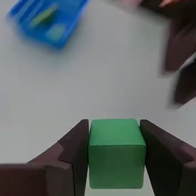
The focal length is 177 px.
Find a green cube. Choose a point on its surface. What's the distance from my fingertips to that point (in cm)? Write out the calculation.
Where the fingertips would meet: at (115, 130), depth ≈ 11.0 cm
Green cube: at (116, 149), depth ≈ 8.6 cm
Ahead = object depth - fingertip depth = 8.6 - 11.0 = -2.4 cm
Right of the fingertips ≈ -0.1 cm
Down from the fingertips ≈ 0.6 cm
Total distance = √(ahead² + right² + down²) = √((-2.4)² + (-0.1)² + 0.6²) = 2.5 cm
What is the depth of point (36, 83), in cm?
32.3
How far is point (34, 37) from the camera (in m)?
0.348
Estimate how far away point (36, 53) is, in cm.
34.7
